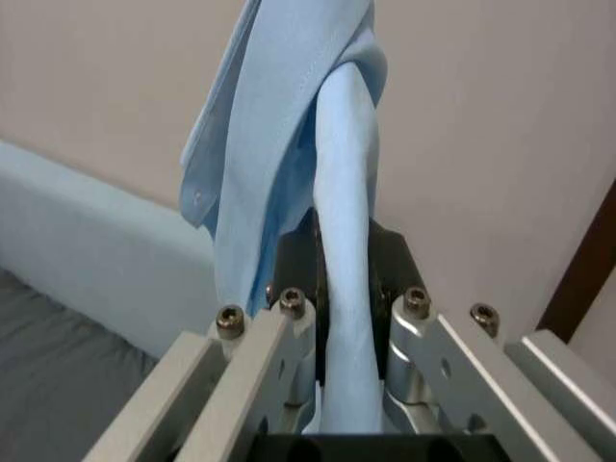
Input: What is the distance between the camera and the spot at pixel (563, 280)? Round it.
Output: roughly 57 centimeters
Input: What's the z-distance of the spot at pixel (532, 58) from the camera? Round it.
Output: roughly 48 centimeters
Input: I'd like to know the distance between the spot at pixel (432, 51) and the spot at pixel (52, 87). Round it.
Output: roughly 99 centimeters
